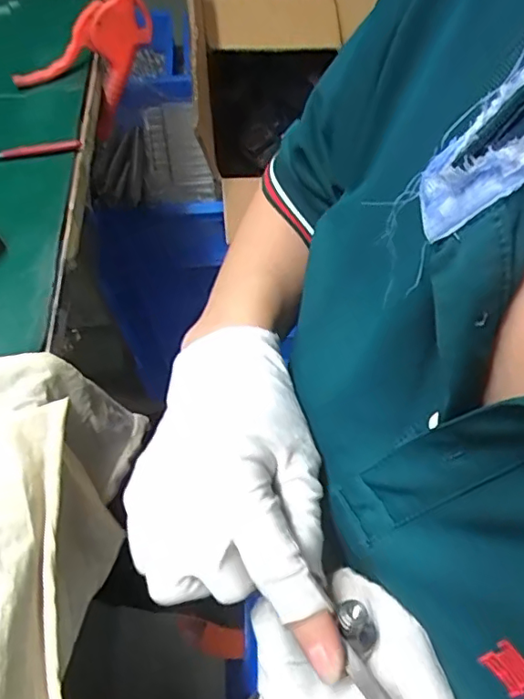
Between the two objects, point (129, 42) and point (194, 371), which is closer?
point (194, 371)

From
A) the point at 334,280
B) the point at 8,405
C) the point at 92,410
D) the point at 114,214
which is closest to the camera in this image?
the point at 334,280

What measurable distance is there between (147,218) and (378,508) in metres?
0.568

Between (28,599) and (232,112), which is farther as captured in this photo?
(232,112)

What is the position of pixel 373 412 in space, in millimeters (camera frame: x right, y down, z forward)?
(45, 26, 226)

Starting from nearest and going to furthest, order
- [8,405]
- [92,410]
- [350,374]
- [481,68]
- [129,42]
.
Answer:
[481,68] → [350,374] → [8,405] → [92,410] → [129,42]

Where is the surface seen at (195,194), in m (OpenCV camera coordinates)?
(-0.099, -0.230, 0.838)

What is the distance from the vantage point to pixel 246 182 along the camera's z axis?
694mm

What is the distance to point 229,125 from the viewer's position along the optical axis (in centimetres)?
72.1

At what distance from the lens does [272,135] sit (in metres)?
0.775

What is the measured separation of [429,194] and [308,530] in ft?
0.432

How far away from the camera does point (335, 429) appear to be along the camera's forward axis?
0.237 m

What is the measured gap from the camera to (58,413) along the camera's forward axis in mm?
316

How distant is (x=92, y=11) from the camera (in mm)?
472

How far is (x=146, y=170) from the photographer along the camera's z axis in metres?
0.822

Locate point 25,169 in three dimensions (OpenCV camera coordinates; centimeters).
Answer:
(-18.9, -14.4, 45.2)

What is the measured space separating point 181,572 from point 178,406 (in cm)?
7.9

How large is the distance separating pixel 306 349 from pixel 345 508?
7.7 centimetres

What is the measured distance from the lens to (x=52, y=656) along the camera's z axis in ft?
0.938

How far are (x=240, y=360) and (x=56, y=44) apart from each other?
0.689 meters

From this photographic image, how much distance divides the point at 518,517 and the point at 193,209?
25.27 inches

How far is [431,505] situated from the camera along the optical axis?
0.660 ft

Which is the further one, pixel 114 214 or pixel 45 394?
pixel 114 214
